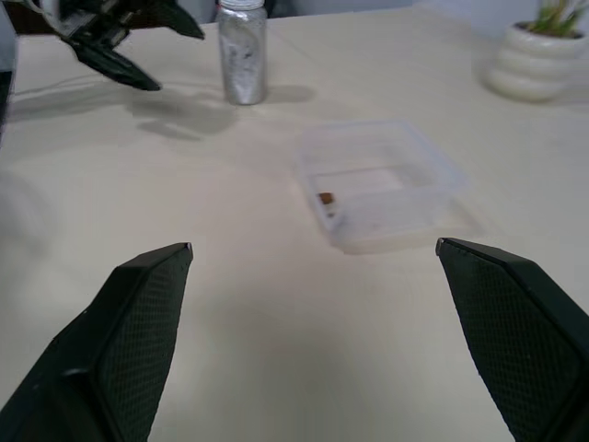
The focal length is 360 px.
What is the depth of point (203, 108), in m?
0.451
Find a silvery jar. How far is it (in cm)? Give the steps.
Position in the image: (241, 55)
Edges: (220, 52), (266, 52)
Apparent size = 266 - 220 = 46 px
Actual size ≈ 5.3 cm
Depth = focal length * actual size / apparent size = 360 * 5.3 / 46 = 41.5 cm
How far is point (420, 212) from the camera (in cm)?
29.4
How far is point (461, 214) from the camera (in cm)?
31.7
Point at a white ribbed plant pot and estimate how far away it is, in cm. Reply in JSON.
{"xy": [533, 68], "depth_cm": 48.1}
